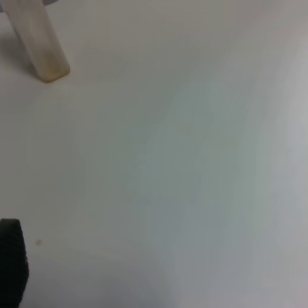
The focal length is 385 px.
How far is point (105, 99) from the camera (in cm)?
48.3
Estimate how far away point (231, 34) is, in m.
0.546
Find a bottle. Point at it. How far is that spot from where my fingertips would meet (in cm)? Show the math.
Where the fingertips would meet: pixel (192, 255), depth ≈ 12.0 cm
Bottle: pixel (34, 38), depth ≈ 46.0 cm
Forward = object depth - fingertip depth = 46.0 - 12.0 = 34.0 cm
Right of the fingertips ≈ -17.3 cm
Down from the fingertips ≈ -16.9 cm
Total distance = sqrt(forward^2 + right^2 + down^2) = sqrt(34.0^2 + (-17.3)^2 + (-16.9)^2) = 41.7 cm
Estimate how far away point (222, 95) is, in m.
0.473
